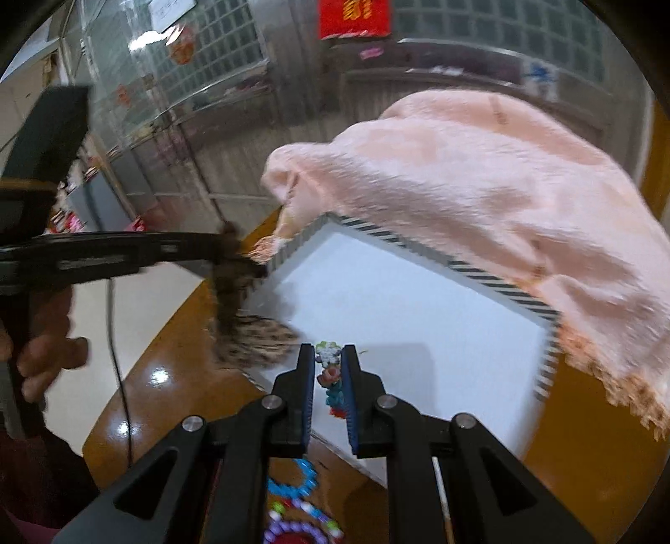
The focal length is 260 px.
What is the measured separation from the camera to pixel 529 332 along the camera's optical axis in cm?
21.3

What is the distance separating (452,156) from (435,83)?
27.7 centimetres

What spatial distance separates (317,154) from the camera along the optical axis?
0.326 metres

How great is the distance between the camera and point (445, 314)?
255mm

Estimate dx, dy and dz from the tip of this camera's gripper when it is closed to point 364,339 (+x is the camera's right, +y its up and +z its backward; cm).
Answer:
(4.0, -1.9, -12.9)

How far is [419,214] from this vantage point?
11.42 inches

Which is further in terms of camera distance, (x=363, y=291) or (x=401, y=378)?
(x=363, y=291)

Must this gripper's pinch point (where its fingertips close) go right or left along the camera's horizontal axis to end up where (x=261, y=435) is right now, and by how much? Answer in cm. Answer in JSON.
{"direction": "left", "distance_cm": 1.8}

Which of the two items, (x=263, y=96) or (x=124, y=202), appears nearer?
(x=263, y=96)

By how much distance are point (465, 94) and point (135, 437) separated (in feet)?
2.436

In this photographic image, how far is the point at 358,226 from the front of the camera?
0.327 meters

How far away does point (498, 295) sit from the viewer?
238 mm

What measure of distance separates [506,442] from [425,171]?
0.969ft

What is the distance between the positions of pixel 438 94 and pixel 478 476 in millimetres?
542

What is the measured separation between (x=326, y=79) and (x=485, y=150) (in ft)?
1.392

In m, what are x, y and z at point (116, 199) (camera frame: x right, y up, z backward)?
(-2.186, 0.904, -1.920)

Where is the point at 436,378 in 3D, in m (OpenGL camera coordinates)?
(0.107, -0.088, -0.216)

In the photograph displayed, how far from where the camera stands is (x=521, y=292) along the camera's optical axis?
0.692 ft

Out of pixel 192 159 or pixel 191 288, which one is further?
pixel 191 288

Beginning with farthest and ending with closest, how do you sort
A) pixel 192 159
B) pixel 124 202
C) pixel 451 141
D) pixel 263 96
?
pixel 124 202 → pixel 192 159 → pixel 263 96 → pixel 451 141

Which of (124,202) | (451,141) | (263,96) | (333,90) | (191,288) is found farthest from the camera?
(124,202)

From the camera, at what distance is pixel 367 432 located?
66mm

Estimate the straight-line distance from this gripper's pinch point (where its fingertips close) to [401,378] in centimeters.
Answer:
13.0

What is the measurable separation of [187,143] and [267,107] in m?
0.547

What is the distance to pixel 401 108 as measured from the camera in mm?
408

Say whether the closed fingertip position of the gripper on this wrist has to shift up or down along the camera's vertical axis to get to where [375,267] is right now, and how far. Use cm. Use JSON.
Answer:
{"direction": "up", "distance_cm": 5.9}

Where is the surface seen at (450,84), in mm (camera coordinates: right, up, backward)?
(257, 409, -351)
